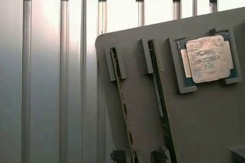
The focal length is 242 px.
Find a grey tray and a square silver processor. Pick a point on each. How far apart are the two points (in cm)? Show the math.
Grey tray: at (214, 129), depth ~ 24.9 cm
Square silver processor: at (207, 58), depth ~ 23.6 cm
Gap in the image plane ~ 7.3 cm
Depth gap = 24.9 - 23.6 = 1.3 cm
Distance = sqrt(gap in the image plane**2 + depth gap**2) = sqrt(7.3**2 + 1.3**2) = 7.4 cm
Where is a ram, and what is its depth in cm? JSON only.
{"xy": [125, 109], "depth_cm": 24.4}
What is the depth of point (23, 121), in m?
0.253
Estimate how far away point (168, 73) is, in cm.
24.7
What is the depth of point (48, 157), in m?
0.251
